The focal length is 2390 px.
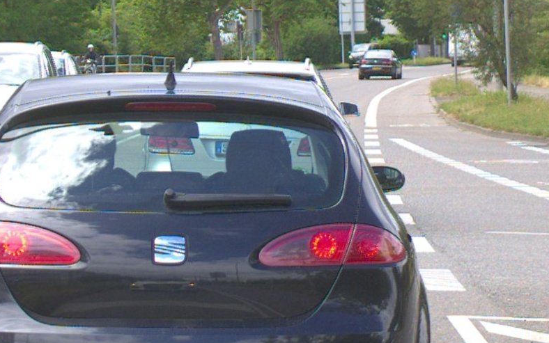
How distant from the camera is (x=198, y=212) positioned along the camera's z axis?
7.84 meters

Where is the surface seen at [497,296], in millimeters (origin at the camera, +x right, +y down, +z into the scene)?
(1431, 799, 15427)

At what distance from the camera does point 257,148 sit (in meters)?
8.83

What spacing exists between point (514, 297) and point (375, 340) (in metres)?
8.22

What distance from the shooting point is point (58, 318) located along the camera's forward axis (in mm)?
7125

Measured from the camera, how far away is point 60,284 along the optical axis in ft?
23.7

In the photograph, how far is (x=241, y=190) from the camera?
28.9ft

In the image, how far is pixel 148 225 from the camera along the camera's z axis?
727 cm

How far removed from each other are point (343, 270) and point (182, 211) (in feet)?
2.04

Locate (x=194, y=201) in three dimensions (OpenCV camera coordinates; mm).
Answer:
(-260, 97, 7766)

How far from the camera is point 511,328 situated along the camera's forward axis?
44.7ft

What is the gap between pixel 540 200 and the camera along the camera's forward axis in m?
25.7

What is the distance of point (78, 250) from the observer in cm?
723

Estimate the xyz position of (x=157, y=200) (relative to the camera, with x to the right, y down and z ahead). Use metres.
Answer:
(-0.37, 0.09, 7.65)
